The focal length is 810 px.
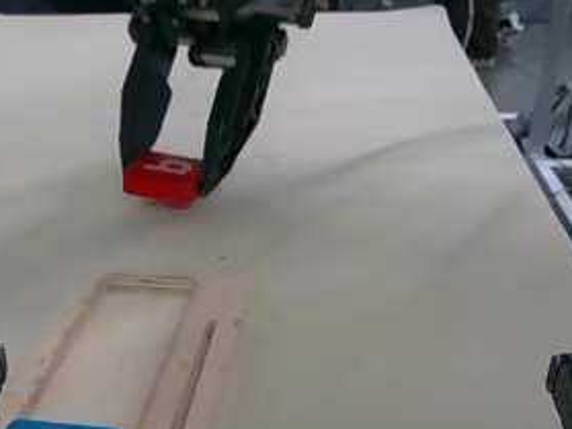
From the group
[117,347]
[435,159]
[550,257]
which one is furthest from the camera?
[435,159]

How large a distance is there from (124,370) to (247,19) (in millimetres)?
169

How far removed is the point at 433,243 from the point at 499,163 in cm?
9.8

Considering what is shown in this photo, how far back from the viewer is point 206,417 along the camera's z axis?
0.677 ft

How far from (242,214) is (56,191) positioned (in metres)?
0.09

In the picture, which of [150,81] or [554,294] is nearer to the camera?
[554,294]

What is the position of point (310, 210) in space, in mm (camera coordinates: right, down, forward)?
(10, -1, 345)

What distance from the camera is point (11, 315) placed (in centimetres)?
26.6

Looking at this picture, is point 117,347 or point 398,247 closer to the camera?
point 117,347

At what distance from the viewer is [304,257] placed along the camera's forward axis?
0.30 m

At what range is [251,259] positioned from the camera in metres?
0.30

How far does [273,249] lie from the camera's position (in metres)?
0.31

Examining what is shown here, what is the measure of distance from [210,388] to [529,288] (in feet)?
0.42

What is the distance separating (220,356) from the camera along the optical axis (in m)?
0.23

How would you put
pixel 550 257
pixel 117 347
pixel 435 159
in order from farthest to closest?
1. pixel 435 159
2. pixel 550 257
3. pixel 117 347

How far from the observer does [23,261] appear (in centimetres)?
30.3

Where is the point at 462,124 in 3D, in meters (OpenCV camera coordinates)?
(0.093, -0.047, 0.451)

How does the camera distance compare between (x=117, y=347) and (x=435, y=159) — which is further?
(x=435, y=159)

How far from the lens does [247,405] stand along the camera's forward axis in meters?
0.22

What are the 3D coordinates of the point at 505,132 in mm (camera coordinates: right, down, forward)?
(113, -41, 440)

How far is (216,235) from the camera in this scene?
32.2cm

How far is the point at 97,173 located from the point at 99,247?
3.17 inches

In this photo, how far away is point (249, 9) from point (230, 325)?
14.3 centimetres
